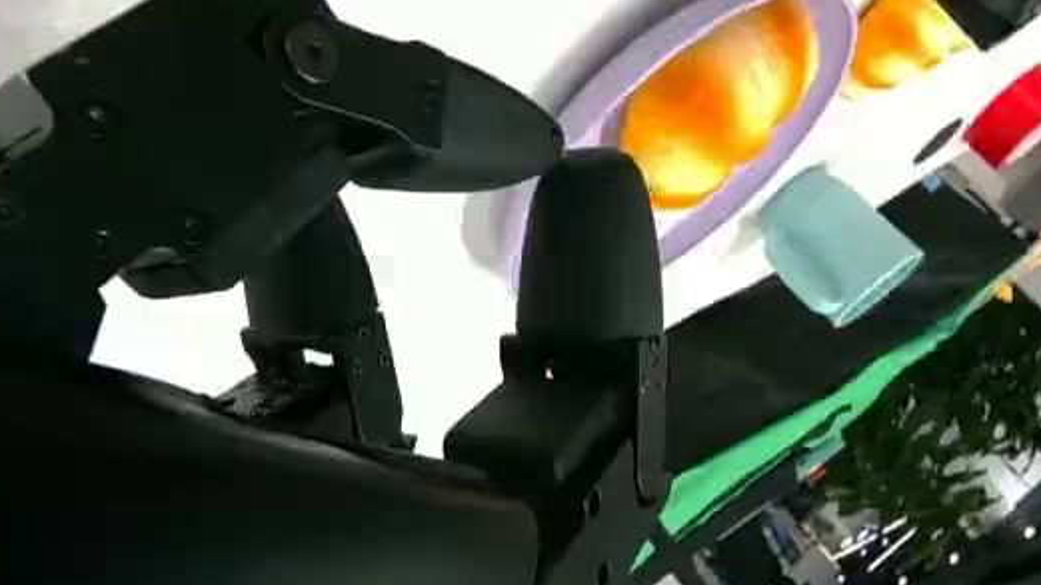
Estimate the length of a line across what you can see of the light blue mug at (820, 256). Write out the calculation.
True span ≈ 7.9 cm
Edge pixels: (789, 288), (870, 207)
Apparent span = √((870 − 789)² + (288 − 207)²) = 115 px
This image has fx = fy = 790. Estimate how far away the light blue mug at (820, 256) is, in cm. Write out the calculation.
Distance = focal length × true span / apparent span = 790 × 7.9 / 115 = 54.3 cm
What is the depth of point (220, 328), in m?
0.289
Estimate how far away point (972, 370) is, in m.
3.925
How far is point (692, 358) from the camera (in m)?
1.009
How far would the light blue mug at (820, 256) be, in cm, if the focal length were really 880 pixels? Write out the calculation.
Distance = focal length × true span / apparent span = 880 × 7.9 / 115 = 60.5 cm
